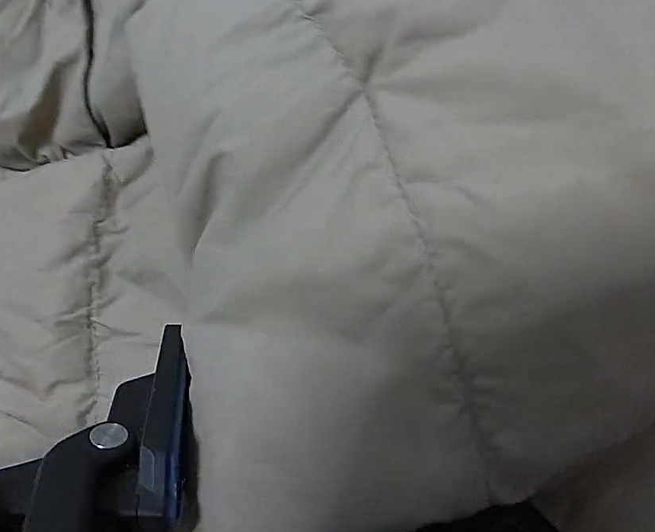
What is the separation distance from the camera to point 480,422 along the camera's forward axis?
2.53 inches

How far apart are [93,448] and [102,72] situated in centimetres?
11.9

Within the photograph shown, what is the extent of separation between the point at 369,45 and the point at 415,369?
51 millimetres

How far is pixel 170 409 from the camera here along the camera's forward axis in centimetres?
8.5

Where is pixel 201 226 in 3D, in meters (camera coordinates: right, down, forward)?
(-0.027, -0.008, 0.104)

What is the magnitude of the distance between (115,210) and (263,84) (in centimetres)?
8.1

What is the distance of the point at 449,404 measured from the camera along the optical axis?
0.212 ft

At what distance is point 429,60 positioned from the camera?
0.070 m

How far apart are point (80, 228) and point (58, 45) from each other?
0.068m

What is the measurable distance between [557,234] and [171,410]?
0.070 m

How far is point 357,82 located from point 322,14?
1.6cm

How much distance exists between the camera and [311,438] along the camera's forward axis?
69 mm

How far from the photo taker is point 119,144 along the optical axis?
0.152 m

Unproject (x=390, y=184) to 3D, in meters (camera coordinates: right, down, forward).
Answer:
(0.009, -0.011, 0.069)

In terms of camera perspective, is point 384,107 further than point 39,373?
No

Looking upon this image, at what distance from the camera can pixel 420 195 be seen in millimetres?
67

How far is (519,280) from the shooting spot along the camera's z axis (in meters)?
0.058

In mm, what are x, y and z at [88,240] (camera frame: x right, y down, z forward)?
(-73, -7, 139)

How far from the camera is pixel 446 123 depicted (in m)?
0.068

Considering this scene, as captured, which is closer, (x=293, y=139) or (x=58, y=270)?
(x=293, y=139)
